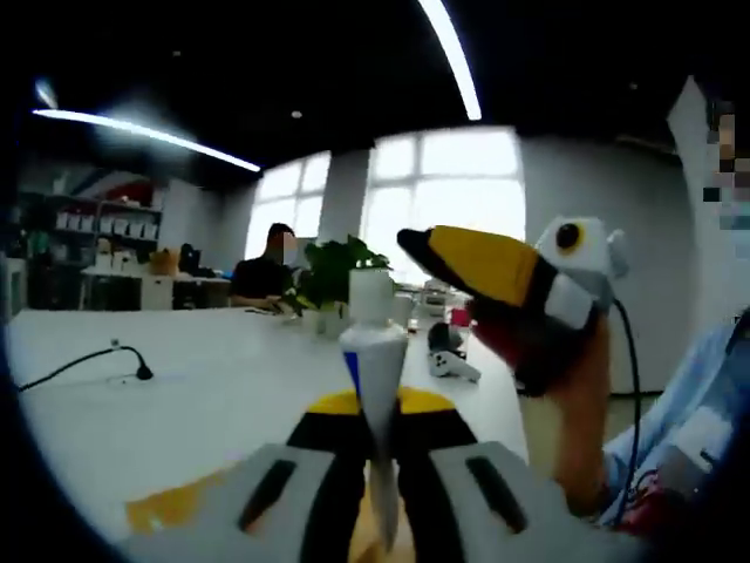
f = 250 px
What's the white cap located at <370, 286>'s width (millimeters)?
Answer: 16 mm
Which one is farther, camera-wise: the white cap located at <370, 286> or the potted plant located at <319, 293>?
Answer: The potted plant
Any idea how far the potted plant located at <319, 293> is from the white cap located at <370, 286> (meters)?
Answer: 0.79 m
